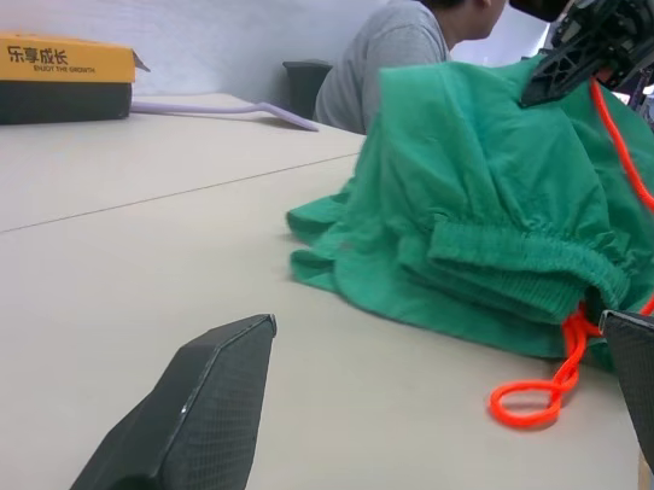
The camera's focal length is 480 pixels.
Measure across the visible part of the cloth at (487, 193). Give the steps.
Physical span ≈ 17.6 cm
Edge pixels: (449, 333), (524, 62)
Apparent span = √((524 − 449)² + (333 − 62)²) = 281 px
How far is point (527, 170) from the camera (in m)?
0.260
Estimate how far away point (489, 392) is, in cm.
23.5
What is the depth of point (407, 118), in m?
0.278
